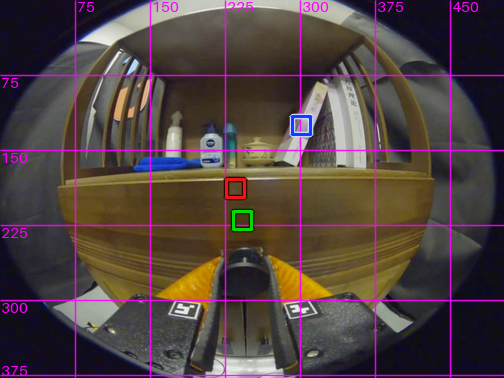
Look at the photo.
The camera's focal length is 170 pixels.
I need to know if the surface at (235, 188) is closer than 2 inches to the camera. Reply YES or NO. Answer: NO.
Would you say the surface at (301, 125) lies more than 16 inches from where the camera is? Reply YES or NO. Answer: NO.
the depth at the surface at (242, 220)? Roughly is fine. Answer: 5 inches.
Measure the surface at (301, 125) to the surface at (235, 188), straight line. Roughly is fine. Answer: 9 inches.
